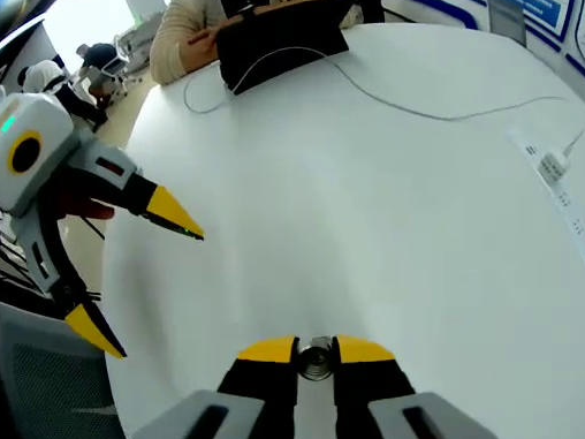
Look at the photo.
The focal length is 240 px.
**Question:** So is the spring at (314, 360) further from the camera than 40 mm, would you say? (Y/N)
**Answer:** Y

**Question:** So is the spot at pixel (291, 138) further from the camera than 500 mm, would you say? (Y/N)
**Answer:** N

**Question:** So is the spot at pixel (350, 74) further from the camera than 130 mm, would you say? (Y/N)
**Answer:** Y

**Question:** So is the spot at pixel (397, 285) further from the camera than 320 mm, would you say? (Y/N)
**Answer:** N

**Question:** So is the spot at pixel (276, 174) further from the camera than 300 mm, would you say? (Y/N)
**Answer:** N

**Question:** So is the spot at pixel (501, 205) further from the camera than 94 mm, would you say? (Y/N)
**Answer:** Y

